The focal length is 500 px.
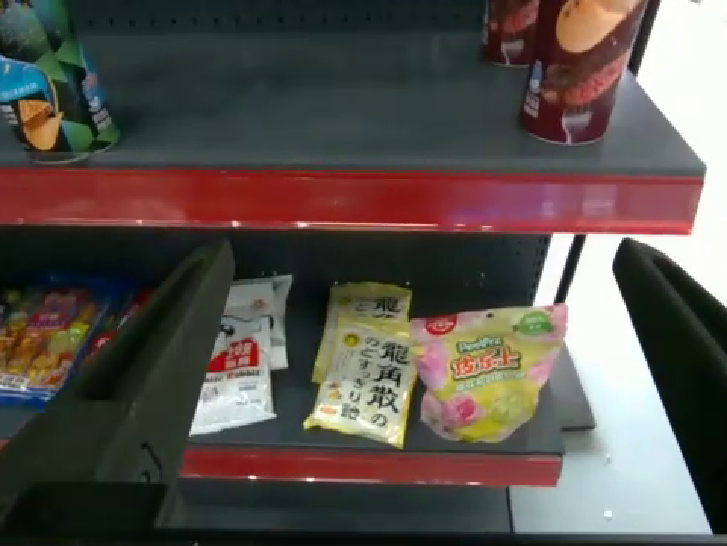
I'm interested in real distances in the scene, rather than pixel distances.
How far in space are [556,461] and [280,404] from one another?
372mm

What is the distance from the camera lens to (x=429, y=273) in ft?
2.744

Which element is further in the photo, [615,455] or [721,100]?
[721,100]

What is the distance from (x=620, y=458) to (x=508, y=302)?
0.603 metres

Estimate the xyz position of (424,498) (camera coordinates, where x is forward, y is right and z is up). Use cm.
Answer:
(100.6, 12.8, -46.0)

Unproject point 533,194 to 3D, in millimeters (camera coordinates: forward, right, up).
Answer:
(338, 118, 53)

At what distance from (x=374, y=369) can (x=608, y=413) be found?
81.4 centimetres

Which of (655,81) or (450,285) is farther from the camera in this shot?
(655,81)

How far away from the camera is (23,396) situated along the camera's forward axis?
2.287 ft

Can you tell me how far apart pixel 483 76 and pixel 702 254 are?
1567mm

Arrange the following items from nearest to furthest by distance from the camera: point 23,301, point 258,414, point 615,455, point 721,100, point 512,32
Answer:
point 512,32 → point 258,414 → point 23,301 → point 615,455 → point 721,100

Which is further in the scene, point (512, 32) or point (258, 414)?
point (258, 414)

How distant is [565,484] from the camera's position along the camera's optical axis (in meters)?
1.094

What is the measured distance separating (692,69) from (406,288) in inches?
103.27

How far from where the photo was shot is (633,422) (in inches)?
47.07

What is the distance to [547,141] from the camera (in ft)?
1.173

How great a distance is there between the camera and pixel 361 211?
347 mm

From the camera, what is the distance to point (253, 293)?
77.1 centimetres

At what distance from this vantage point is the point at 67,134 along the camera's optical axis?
1.138ft

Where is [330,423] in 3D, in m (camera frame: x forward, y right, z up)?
(0.652, -0.040, -0.198)

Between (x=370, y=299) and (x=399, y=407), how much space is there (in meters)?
0.201

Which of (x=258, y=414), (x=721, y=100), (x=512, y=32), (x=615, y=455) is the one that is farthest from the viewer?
(x=721, y=100)

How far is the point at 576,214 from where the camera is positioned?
0.341 m
